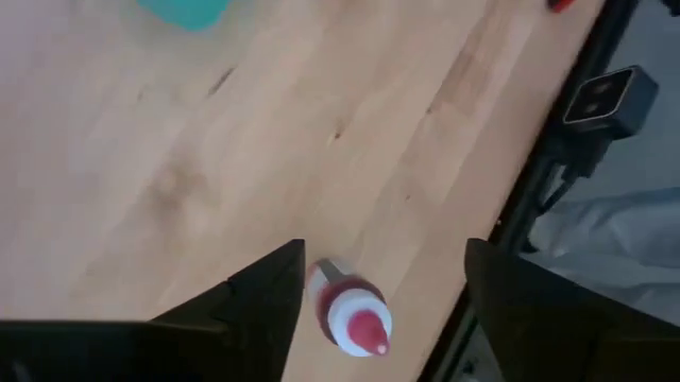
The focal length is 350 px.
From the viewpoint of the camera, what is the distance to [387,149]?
0.257 m

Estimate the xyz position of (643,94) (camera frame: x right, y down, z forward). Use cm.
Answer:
(21.7, -7.2, 24.7)

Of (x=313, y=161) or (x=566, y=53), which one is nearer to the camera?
(x=313, y=161)

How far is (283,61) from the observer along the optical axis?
24.2 centimetres

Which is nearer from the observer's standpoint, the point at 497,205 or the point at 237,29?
the point at 237,29

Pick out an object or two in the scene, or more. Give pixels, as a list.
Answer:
- red-capped food coloring bottle [354, 320]

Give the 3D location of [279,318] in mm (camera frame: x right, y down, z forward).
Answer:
(-15, 29, 79)

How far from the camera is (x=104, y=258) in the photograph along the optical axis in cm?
21.6

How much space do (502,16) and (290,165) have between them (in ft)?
0.699

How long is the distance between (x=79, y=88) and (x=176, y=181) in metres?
0.082

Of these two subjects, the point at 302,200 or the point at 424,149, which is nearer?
the point at 302,200

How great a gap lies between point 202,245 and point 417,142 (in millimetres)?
171

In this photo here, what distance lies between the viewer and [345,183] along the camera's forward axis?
9.85 inches

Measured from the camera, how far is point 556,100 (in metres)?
0.290

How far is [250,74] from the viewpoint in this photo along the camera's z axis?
9.34 inches

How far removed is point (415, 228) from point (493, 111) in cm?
11.5

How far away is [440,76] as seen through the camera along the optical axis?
26.8cm

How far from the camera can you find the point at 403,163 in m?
0.260
